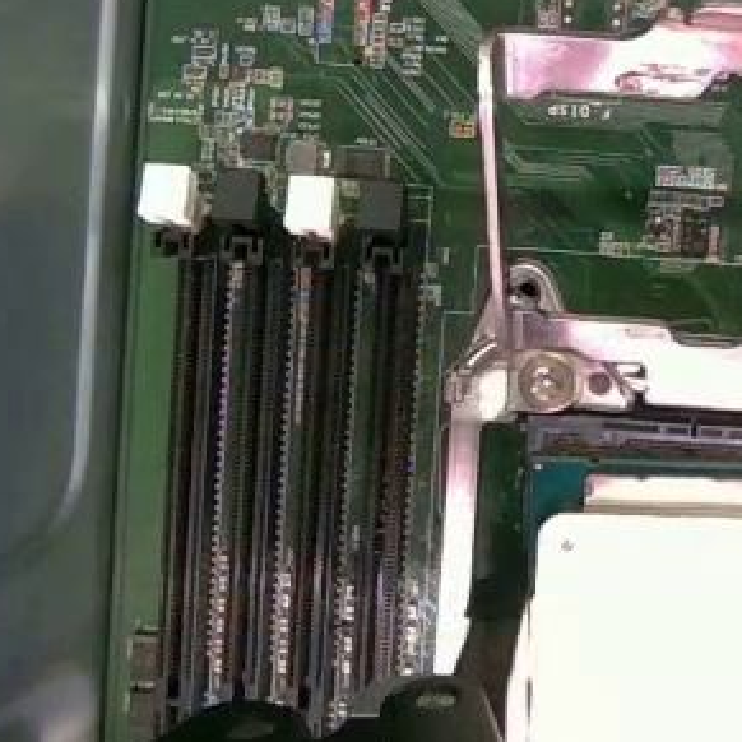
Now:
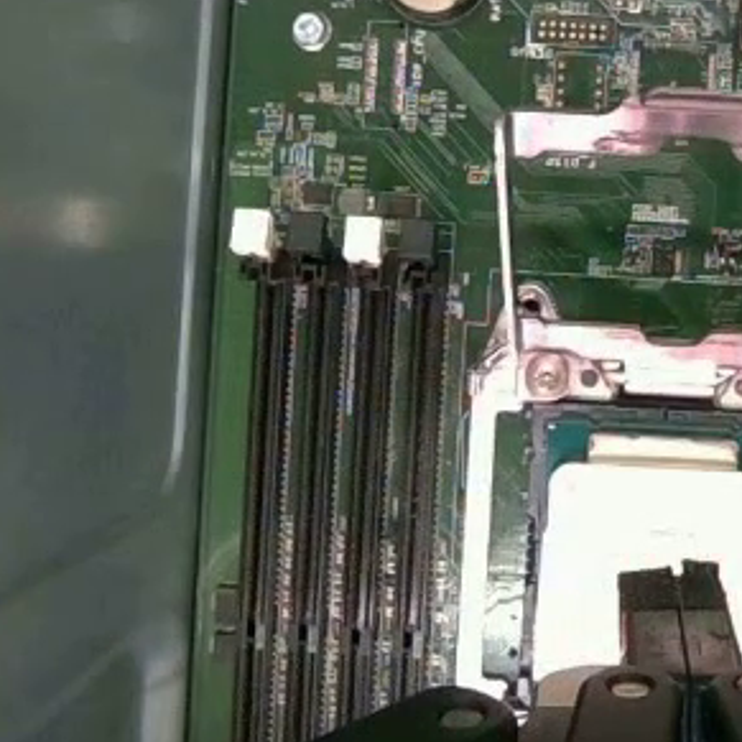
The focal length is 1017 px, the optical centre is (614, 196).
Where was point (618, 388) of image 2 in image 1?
[636, 397]
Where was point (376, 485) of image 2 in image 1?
[330, 513]
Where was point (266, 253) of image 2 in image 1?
[187, 221]
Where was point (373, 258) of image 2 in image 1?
[323, 229]
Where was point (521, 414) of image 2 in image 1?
[514, 426]
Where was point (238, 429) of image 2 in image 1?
[159, 440]
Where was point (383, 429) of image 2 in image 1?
[340, 443]
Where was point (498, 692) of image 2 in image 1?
out of view
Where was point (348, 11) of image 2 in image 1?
out of view
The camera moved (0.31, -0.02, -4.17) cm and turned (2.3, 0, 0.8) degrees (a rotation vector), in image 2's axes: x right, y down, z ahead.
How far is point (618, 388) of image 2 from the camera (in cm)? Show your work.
In image 1: (636, 397)
Lens distortion: small
Without the rotation = (636, 397) rotated by (-2.3, 0, -0.8) degrees = (639, 439)
Disparity in y = 439 − 388 = 51 px
Pixels from centre = 439 − 196 = 243 px
Depth = (focal length × move down − pixels from centre × move ahead) / disparity = (1017 × (-0.02) − 243 × (-4.17)) / 51 = (-20.34 − (-1013.31)) / 51 = 992.97 / 51 = 19.5 cm
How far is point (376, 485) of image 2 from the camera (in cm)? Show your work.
In image 1: (330, 513)
Lens distortion: small
Without the rotation = (330, 513) rotated by (-2.3, 0, -0.8) degrees = (331, 562)
Disparity in y = 562 − 485 = 77 px
Pixels from centre = 562 − 196 = 366 px
Depth = (focal length × move down − pixels from centre × move ahead) / disparity = (1017 × (-0.02) − 366 × (-4.17)) / 77 = (-20.34 − (-1526.22)) / 77 = 1505.88 / 77 = 19.6 cm
